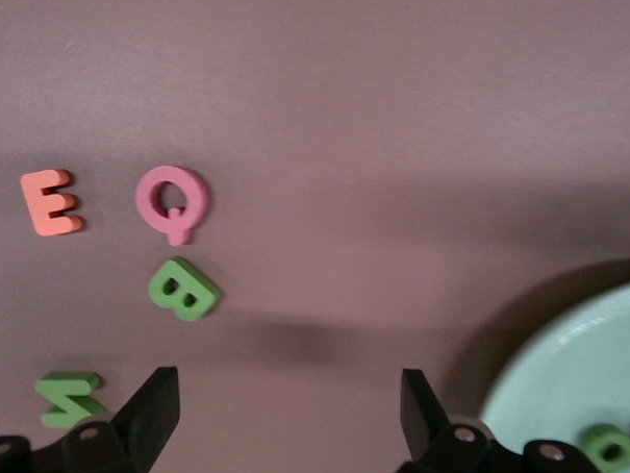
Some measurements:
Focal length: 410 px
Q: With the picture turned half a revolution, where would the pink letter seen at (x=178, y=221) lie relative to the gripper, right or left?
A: Right
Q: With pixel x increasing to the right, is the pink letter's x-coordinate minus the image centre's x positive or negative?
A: Negative
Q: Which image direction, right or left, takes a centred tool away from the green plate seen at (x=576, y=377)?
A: Left
